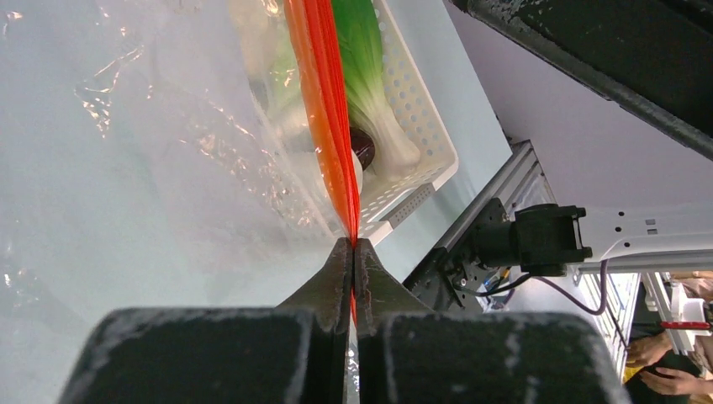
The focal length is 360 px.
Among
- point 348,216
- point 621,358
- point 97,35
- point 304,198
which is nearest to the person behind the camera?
point 348,216

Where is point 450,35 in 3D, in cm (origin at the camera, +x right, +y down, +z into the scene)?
(15.7, -28.8, 62.2)

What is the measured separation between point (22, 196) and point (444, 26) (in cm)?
60.8

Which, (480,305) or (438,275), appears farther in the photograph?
(480,305)

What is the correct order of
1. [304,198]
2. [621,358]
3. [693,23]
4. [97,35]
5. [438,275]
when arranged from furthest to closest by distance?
[621,358], [438,275], [304,198], [97,35], [693,23]

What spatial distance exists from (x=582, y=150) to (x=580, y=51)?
0.703 meters

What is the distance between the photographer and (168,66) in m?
0.308

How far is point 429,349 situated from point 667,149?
2.537 feet

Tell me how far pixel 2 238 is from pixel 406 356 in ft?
0.974

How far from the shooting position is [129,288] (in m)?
0.261

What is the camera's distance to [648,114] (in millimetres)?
91

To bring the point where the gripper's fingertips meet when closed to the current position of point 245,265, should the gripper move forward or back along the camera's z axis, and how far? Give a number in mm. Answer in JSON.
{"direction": "forward", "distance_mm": 170}

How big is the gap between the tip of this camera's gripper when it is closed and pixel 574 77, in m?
0.095

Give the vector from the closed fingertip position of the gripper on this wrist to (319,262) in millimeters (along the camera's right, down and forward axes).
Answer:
(-39, 42, 219)

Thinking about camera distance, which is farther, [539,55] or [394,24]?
[394,24]

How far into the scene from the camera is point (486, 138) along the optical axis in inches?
24.93

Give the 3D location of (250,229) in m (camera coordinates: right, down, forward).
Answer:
(-0.099, 0.024, 0.328)

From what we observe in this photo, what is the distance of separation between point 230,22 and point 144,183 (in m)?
0.177

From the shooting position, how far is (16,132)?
0.778 feet

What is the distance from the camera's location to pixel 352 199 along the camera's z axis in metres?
0.130

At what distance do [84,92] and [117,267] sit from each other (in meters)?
0.132

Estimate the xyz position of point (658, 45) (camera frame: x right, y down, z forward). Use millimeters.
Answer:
(72, -38, 86)

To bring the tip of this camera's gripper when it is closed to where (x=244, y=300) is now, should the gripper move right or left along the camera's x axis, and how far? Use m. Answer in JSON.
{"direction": "left", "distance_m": 0.098}

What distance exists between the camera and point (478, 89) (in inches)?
25.52

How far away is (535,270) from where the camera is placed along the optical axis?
0.449m

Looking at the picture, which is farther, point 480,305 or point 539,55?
point 480,305

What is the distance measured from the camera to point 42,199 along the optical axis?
9.42 inches
